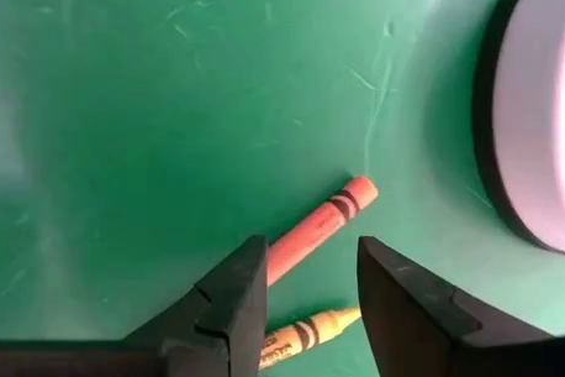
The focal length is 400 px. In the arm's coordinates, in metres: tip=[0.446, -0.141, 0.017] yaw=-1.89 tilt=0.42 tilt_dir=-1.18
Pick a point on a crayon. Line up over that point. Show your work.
Crayon: at (294, 246)
Going straight down, the gripper lands at: (305, 248)
Error right in the picture ≈ -0.003 m
Error up in the picture ≈ 0.001 m
Picture right, in the arm's axes = (cos(yaw), sin(yaw)) = (cos(-1.89), sin(-1.89)) = (-0.314, -0.949)
Picture up, in the arm's axes = (-sin(yaw), cos(yaw)) = (0.949, -0.314)
Move = error right × picture right + error up × picture up = -0.003 × (-0.314, -0.949) + 0.001 × (0.949, -0.314) = (0.002, 0.003) m
New position = tip + move = (0.446, -0.141) + (0.002, 0.003) = (0.448, -0.138) m
Length of the move = √(0.002² + 0.003²) = 0.004 m
Already lined up (within 0.02 m)? 0.004 < 0.02, so yes
